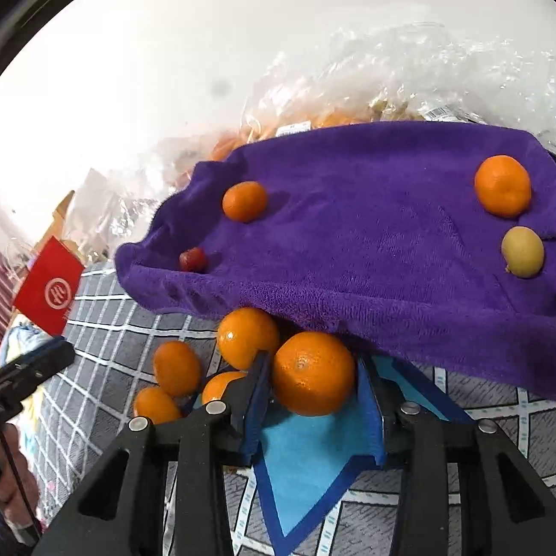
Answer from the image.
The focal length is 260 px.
Suppose the image were accidentally flipped horizontally. Would the yellow-green fruit at pixel [523, 252] then show up to the right or left of the largest orange at pixel [313, 372]? -> Left.
Would a depth camera at this viewpoint give the yellow-green fruit at pixel [523, 252] a greater depth reading than the small red fruit at pixel [193, 259]? -> No.
If the arm must grab whichever item is horizontally nearer the left edge of the image, which does it take, the largest orange at pixel [313, 372] or the yellow-green fruit at pixel [523, 252]? -> The largest orange.
Suppose one were moved onto the camera's line of sight to the other, both keeping their distances. Which of the largest orange at pixel [313, 372] or the small red fruit at pixel [193, 259] would be blocked? -> The small red fruit.
